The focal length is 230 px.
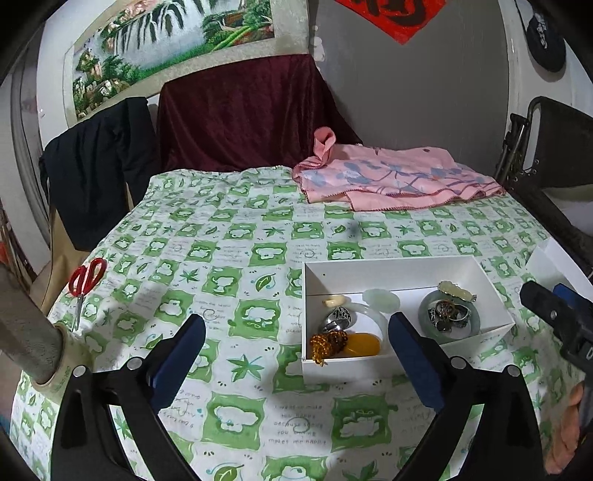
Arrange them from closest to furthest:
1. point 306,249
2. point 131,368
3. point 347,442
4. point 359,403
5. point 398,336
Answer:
point 131,368 → point 398,336 → point 347,442 → point 359,403 → point 306,249

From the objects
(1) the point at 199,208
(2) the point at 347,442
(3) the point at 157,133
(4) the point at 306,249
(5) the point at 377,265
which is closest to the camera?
(2) the point at 347,442

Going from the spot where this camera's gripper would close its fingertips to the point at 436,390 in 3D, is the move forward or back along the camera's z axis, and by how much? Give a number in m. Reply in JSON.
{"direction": "back", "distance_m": 0.074}

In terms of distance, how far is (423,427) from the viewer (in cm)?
11.2

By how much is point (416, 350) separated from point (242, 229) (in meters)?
0.287

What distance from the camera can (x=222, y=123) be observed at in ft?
1.541

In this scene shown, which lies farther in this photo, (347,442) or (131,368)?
(347,442)

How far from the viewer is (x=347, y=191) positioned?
35.6 cm

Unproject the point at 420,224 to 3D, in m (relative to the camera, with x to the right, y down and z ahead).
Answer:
(0.190, -0.044, 0.316)

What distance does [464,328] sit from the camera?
0.172 m

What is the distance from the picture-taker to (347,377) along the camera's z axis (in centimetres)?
14.5

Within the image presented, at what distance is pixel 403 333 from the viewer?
8.9cm

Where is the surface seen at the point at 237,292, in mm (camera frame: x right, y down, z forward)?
(-63, 43, 231)

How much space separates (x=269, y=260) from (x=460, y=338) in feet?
0.745

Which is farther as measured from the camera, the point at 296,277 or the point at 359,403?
the point at 296,277

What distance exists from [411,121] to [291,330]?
75.1 centimetres

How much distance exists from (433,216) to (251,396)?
1.191 feet

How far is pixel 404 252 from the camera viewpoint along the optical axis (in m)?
0.269

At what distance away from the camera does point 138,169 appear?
564mm

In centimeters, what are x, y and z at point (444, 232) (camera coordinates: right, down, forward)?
(22.4, -3.1, 29.7)

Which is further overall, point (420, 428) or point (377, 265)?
point (377, 265)

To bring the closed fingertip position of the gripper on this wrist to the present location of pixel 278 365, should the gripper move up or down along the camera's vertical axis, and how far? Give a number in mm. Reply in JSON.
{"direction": "down", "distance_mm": 57}

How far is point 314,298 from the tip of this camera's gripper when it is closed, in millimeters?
90

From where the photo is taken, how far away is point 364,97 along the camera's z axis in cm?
57.6

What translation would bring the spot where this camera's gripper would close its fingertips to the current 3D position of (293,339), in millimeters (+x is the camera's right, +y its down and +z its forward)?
(-4, 41, 57)

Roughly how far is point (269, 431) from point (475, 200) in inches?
21.49

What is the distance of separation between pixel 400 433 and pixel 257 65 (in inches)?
25.27
